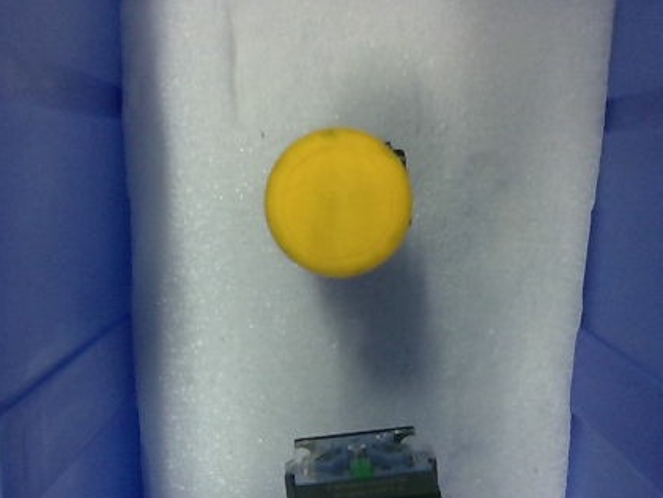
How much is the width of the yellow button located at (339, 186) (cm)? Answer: 3.7 centimeters
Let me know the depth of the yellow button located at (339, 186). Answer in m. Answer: 0.186 meters
